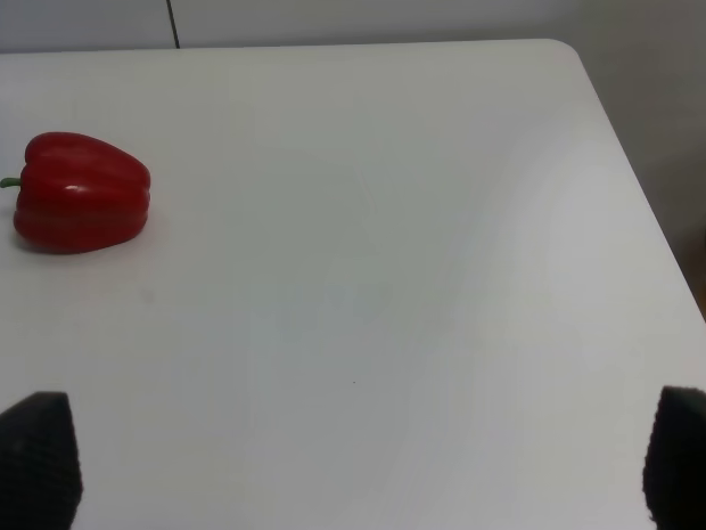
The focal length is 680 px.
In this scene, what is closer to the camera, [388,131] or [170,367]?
[170,367]

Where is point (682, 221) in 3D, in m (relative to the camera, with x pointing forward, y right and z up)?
(0.940, 0.446, 0.058)

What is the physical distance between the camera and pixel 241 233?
0.513m

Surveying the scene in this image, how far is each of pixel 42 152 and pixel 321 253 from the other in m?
0.197

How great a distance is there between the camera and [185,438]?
15.86 inches

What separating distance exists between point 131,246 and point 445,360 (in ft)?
0.790

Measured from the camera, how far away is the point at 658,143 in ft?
2.691

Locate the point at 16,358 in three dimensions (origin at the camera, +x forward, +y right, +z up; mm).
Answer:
(435, -212, -59)

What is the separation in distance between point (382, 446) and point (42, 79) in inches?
18.64

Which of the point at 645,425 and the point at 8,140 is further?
the point at 8,140

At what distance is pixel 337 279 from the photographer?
1.587ft

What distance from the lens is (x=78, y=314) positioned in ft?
1.512

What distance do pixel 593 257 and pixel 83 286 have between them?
360 mm

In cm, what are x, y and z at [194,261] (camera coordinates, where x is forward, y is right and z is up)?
(49.3, -11.4, 0.2)

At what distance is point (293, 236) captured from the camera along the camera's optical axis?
511 millimetres

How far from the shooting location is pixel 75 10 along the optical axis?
2.035ft

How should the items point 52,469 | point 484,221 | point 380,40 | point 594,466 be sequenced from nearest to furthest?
point 52,469
point 594,466
point 484,221
point 380,40

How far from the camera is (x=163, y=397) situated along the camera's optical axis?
421 millimetres

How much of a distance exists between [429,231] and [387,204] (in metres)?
0.042

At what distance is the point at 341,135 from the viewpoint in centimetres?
58.9

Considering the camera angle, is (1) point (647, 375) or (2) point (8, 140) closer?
(1) point (647, 375)

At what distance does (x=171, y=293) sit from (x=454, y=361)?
0.199 meters

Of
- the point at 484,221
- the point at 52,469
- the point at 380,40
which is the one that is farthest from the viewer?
the point at 380,40
